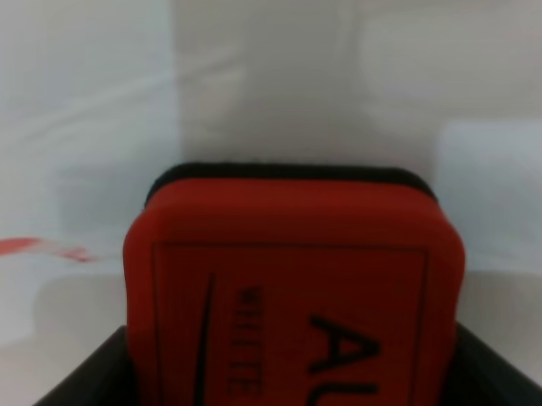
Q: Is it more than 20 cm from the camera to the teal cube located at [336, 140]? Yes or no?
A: I don't see a teal cube.
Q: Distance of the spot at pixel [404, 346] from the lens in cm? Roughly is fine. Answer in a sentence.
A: The camera is 10 cm from the spot at pixel [404, 346].
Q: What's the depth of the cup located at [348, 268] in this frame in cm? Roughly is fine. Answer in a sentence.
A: The camera can't see the cup from here.
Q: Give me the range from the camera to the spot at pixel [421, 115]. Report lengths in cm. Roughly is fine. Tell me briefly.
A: Estimated at 10 cm.
